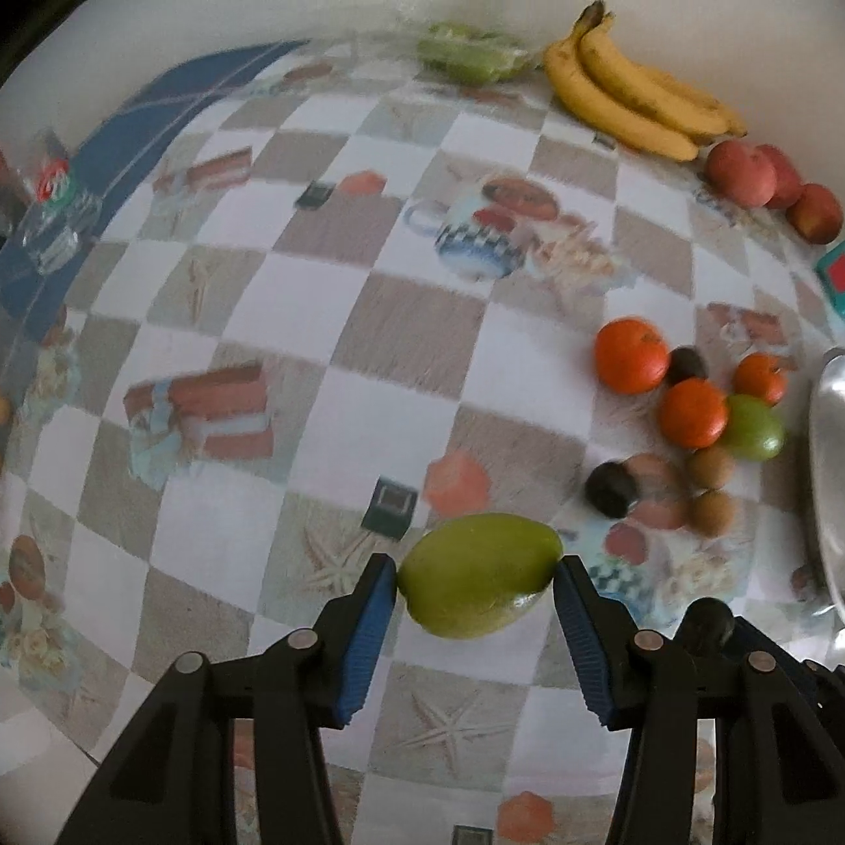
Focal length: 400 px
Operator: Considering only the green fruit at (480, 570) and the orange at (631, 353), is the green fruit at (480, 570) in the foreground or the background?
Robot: the foreground
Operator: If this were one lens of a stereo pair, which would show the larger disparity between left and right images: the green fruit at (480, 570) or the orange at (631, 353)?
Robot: the green fruit
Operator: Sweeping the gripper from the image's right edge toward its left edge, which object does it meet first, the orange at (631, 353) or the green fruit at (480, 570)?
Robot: the orange
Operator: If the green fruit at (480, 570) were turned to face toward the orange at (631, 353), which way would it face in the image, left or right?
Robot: right
